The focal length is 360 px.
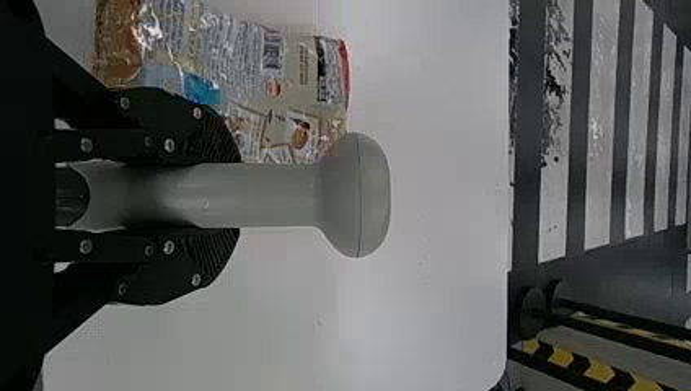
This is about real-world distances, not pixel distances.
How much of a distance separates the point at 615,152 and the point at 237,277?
362.3 centimetres

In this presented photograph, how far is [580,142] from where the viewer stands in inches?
102.17

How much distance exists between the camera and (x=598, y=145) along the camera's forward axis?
2.798 m

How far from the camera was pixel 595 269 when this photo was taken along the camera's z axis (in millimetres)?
2862

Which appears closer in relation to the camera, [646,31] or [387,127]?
[387,127]

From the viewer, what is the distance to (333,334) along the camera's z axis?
38.8 cm

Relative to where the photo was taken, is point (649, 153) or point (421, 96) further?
point (649, 153)

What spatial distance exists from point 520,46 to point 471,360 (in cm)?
201.4

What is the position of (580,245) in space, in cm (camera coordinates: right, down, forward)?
(174.4, 38.9, 266.6)

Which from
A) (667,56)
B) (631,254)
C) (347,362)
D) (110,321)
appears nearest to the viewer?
(110,321)

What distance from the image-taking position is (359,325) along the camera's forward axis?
410 millimetres

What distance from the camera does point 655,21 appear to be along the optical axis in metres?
3.555

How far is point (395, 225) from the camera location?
1.436 feet

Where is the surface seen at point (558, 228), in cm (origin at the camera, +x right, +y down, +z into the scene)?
(142.0, 24.0, 241.4)

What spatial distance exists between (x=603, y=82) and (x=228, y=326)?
343.4 centimetres

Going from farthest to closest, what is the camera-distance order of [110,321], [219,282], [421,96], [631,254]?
[631,254]
[421,96]
[219,282]
[110,321]

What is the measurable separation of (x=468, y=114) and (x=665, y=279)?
5.246 meters

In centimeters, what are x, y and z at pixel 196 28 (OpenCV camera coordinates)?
(-11.1, -11.9, 25.2)

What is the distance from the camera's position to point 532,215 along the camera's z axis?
2.189 m

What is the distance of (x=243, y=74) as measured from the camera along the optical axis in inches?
10.98

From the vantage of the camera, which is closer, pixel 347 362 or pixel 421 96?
pixel 347 362

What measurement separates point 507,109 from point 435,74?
0.180m

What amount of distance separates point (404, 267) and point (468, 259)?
0.136m
